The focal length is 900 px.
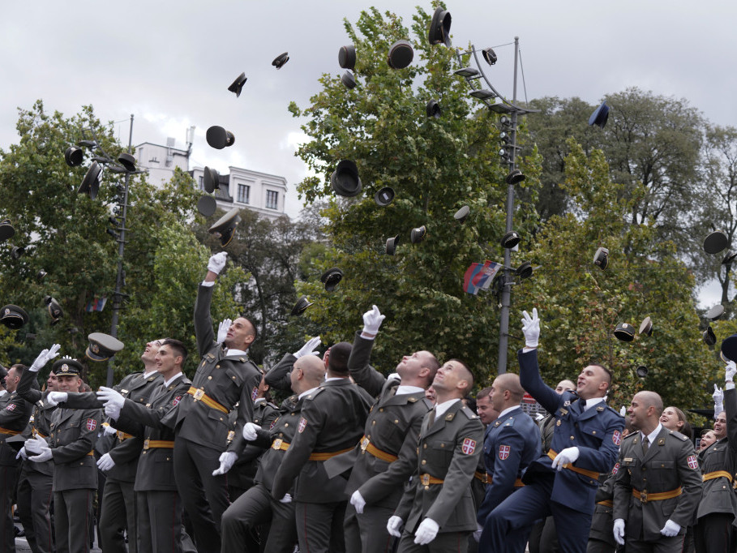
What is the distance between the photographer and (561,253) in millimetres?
30046

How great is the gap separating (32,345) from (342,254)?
2614 centimetres

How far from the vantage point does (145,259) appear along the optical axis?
116ft

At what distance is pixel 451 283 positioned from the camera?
24.3 meters

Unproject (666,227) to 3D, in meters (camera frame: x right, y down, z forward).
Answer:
(13.62, -2.24, 40.94)

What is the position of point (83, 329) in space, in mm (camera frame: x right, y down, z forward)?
(-11255, 2100, 35412)

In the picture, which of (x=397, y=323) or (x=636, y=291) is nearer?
(x=397, y=323)

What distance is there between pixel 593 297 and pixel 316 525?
19411 millimetres

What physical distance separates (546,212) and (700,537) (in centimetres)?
3354

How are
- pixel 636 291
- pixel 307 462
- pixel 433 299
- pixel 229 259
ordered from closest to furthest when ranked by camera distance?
pixel 307 462 → pixel 433 299 → pixel 636 291 → pixel 229 259

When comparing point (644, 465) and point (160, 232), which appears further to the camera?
point (160, 232)

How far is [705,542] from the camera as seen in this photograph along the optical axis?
956 centimetres

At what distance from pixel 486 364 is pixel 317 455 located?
57.5ft

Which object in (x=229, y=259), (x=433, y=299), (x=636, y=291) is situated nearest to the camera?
(x=433, y=299)

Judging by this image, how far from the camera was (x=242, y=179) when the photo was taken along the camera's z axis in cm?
7935

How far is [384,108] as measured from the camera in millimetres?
24485

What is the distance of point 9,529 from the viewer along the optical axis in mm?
10857

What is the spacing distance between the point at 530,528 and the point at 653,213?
35739 mm

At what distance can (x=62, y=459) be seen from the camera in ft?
31.4

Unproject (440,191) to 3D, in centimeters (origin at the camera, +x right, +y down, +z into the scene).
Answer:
(197, -232, 2450)

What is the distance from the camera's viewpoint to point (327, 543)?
729 cm

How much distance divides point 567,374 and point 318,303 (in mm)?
7738
